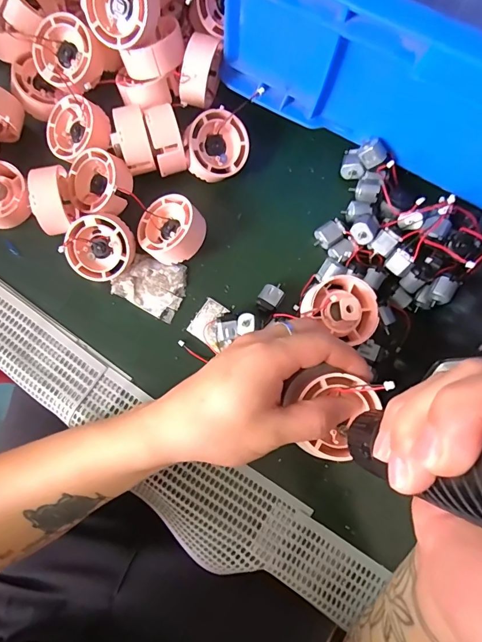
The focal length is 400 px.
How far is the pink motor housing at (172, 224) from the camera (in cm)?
34.2
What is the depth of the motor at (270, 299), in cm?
34.6
